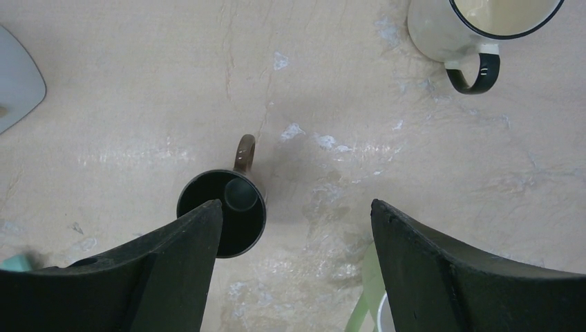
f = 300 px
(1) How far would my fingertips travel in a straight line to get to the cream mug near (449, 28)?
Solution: 192 millimetres.
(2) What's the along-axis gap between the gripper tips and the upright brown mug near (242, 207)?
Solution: 98 millimetres.
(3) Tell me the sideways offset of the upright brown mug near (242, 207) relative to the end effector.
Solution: 55 millimetres left.
